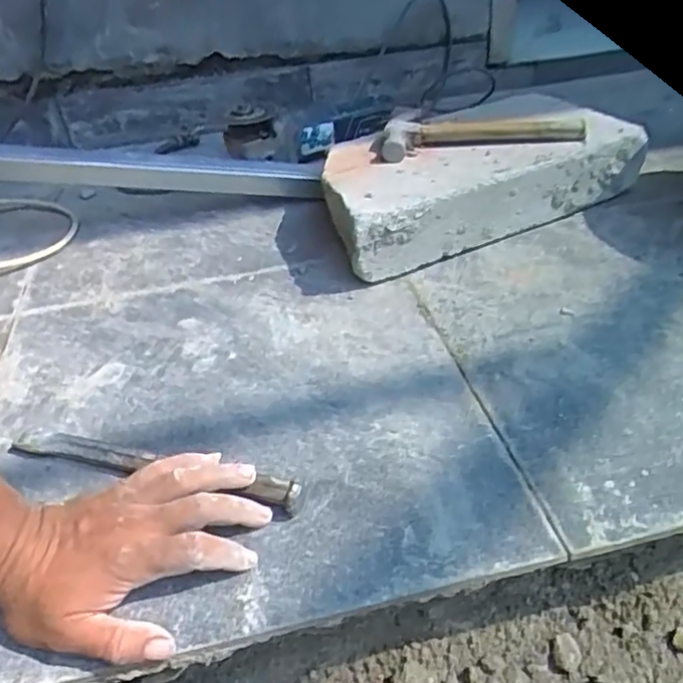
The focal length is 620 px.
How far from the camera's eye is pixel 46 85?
99.2cm

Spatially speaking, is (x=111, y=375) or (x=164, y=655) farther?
(x=111, y=375)

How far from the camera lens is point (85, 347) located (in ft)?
1.924

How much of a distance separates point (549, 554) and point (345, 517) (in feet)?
0.427

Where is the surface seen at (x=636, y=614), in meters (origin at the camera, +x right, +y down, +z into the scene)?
(0.219, 0.202, 0.459)

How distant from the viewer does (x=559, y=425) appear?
46.3 centimetres

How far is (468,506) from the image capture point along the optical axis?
41.0cm

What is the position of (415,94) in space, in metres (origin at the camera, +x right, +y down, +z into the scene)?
(0.127, -0.426, 1.068)

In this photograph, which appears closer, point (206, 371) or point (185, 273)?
point (206, 371)

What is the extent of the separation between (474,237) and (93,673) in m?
0.515

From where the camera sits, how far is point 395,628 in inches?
17.32

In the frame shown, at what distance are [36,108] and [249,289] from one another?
63.8cm

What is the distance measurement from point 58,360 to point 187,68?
644 mm

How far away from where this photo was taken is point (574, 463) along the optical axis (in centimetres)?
43.4

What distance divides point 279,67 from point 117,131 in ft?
0.976

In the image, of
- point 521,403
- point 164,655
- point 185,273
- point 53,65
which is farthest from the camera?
point 53,65

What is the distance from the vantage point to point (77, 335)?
0.603m

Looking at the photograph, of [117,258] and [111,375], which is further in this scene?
[117,258]

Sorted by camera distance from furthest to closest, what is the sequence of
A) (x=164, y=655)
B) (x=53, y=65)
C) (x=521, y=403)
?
(x=53, y=65) → (x=521, y=403) → (x=164, y=655)

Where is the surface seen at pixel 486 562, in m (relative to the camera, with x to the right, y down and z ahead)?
(0.088, 0.135, 0.377)

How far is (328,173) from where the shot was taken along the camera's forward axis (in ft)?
2.224

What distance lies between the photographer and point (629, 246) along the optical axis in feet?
2.143

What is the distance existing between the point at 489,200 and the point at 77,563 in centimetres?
49.3
